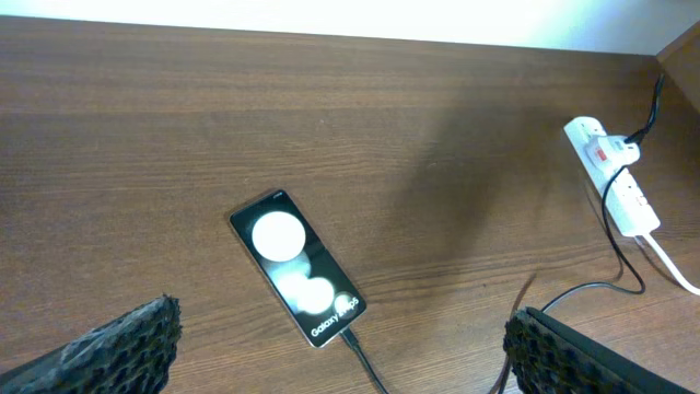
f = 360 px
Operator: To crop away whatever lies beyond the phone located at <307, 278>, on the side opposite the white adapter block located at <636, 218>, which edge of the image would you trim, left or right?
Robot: left
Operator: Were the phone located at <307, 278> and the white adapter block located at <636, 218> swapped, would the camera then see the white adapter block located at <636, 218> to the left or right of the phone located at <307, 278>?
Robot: left
